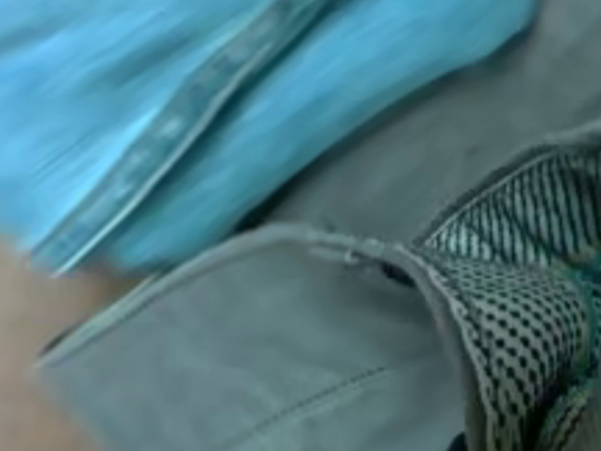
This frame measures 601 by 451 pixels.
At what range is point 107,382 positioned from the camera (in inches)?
10.63

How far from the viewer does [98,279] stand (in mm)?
274

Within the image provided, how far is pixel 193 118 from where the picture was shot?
220mm

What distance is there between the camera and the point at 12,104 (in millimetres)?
213

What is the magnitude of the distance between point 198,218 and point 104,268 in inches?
1.78

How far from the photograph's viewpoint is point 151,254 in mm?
244

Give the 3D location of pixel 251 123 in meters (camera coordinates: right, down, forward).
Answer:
(-0.011, -0.026, 0.237)

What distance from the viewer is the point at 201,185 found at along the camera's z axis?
0.237m

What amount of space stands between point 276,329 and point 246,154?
0.170 feet

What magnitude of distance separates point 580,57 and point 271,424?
0.480ft

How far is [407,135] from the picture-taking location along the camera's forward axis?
10.68 inches

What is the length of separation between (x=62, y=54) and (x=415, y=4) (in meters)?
0.091

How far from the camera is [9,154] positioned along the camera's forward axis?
8.58 inches

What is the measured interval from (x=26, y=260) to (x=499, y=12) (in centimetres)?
14.9

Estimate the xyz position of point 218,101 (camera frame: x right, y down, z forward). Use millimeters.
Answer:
(-18, -29, 222)

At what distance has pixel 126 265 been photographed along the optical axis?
0.246m

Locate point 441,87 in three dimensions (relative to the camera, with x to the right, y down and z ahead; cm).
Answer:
(4.3, -4.2, 27.1)
